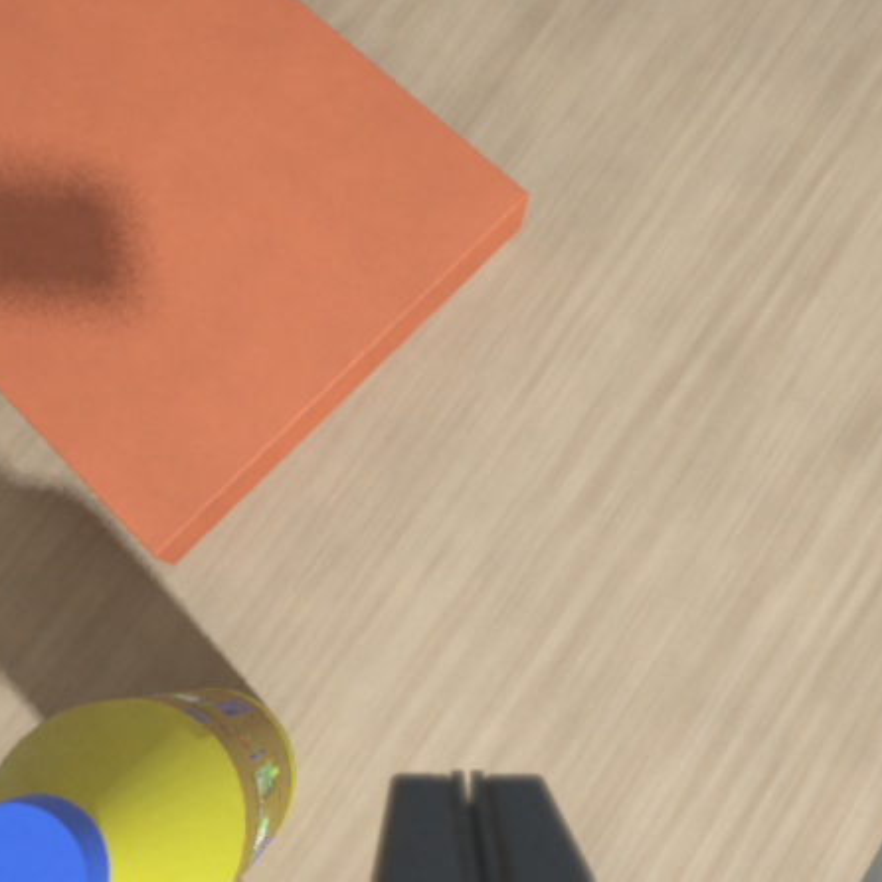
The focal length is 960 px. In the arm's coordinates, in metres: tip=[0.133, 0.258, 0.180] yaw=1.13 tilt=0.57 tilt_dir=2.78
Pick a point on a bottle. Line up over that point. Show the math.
Bottle: at (131, 795)
Going straight down, the gripper lands at: (426, 700)
Gap right in the picture ≈ -0.064 m
Gap up in the picture ≈ -0.014 m
Picture right, in the arm's axes = (cos(yaw), sin(yaw)) = (cos(1.13), sin(1.13)) = (0.427, 0.904)
Picture up, in the arm's axes = (-sin(yaw), cos(yaw)) = (-0.904, 0.427)
Move = gap right × picture right + gap up × picture up = -0.064 × (0.427, 0.904) + (-0.014) × (-0.904, 0.427) = (-0.015, -0.064) m
New position = tip + move = (0.133, 0.258) + (-0.015, -0.064) = (0.118, 0.194) m
Distance to move = √((-0.015)² + (-0.064)²) = 0.066 m
Already lined up (within 0.02 m)? 0.066 ≥ 0.02, so no
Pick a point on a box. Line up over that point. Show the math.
Box: at (149, 206)
Going straight down, the gripper lands at: (426, 700)
Gap right in the picture ≈ -0.106 m
Gap up in the picture ≈ 0.184 m
Picture right, in the arm's axes = (cos(yaw), sin(yaw)) = (cos(1.13), sin(1.13)) = (0.427, 0.904)
Picture up, in the arm's axes = (-sin(yaw), cos(yaw)) = (-0.904, 0.427)
Move = gap right × picture right + gap up × picture up = -0.106 × (0.427, 0.904) + 0.184 × (-0.904, 0.427) = (-0.212, -0.017) m
New position = tip + move = (0.133, 0.258) + (-0.212, -0.017) = (-0.079, 0.241) m
Distance to move = √((-0.212)² + (-0.017)²) = 0.213 m
Already lined up (within 0.02 m)? 0.213 ≥ 0.02, so no
